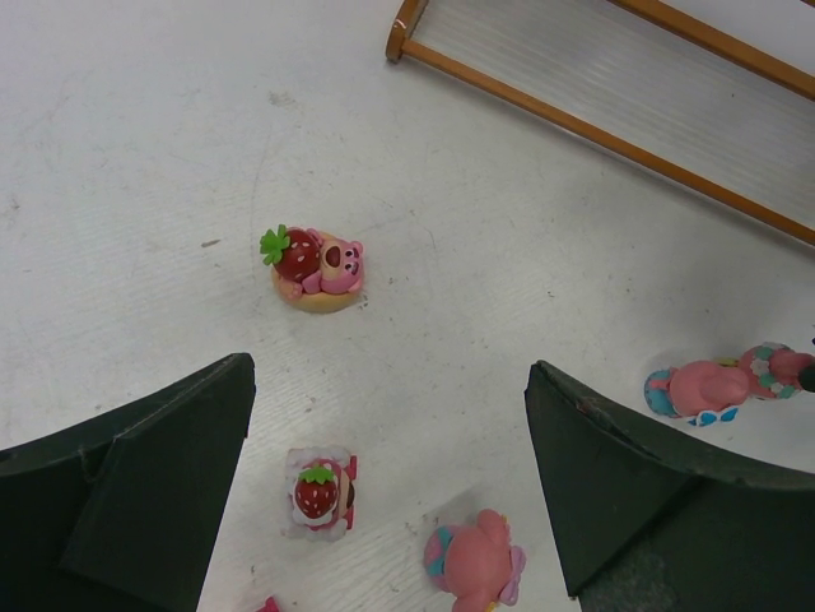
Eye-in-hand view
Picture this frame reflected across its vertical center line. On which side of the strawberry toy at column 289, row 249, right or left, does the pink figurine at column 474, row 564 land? left
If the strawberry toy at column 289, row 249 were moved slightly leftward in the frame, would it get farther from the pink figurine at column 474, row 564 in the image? yes
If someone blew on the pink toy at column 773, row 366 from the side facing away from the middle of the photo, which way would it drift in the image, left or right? left
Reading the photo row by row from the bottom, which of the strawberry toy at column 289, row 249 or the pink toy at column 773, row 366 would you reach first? the pink toy
